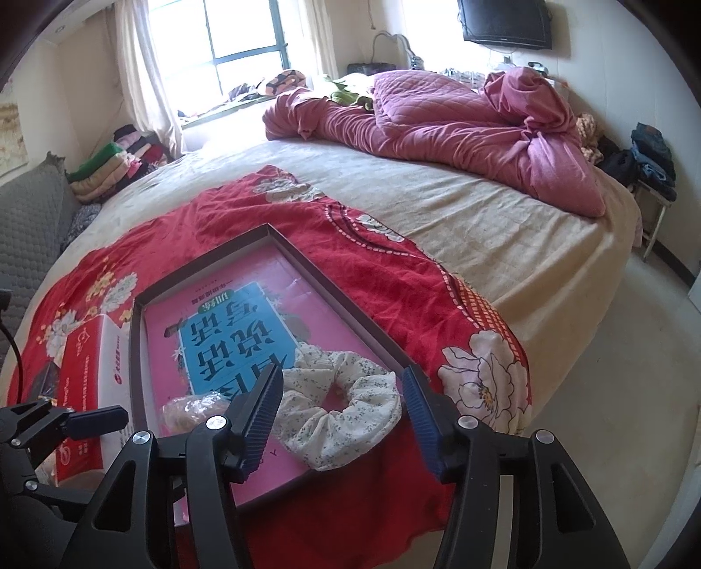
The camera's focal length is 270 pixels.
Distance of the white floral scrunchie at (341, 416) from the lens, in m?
0.155 m.

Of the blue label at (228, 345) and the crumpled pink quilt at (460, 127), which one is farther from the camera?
The crumpled pink quilt.

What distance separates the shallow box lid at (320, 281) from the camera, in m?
0.277 m.

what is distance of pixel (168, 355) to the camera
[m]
0.256 m.

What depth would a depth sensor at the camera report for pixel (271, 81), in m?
2.134 m.

